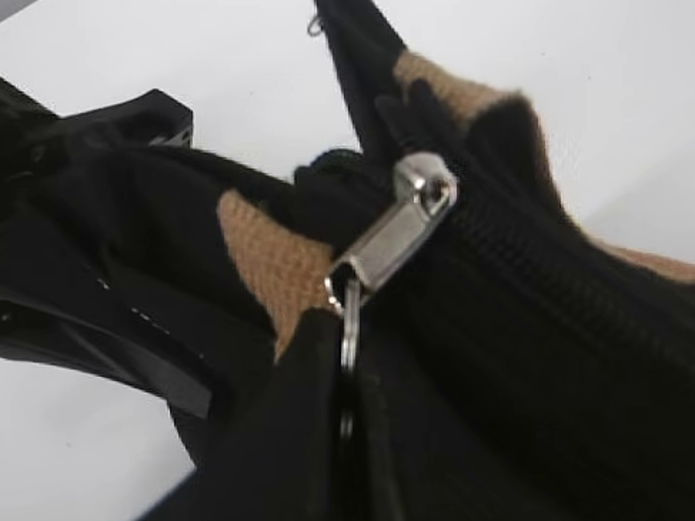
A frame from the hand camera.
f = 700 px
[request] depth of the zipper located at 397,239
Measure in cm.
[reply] Estimated at 10.4 centimeters.
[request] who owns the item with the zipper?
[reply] can't tell from the photo
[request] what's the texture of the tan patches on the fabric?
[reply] coarse woven, burlap-like
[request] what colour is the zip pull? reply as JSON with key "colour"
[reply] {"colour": "silver"}
